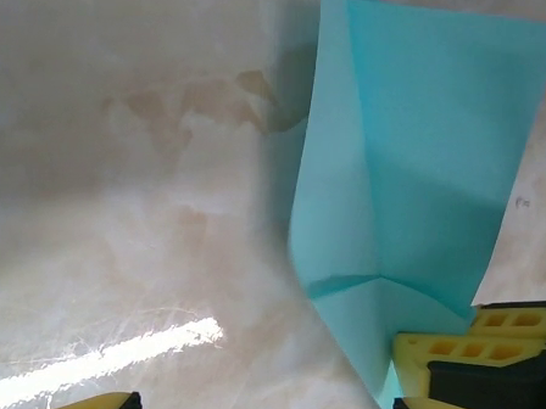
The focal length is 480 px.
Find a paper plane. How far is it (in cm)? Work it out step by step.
Position in the image: (418, 155)
Endpoints: (342, 349), (440, 10)
Span in the image = sqrt((440 - 342)^2 + (349 - 10)^2) = 353 px
True span: about 12.1 cm
Depth = focal length * true span / span in the image = 480 * 12.1 / 353 = 16.5 cm
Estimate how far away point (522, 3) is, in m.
0.221
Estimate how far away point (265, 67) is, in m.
0.152
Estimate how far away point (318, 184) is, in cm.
17.2
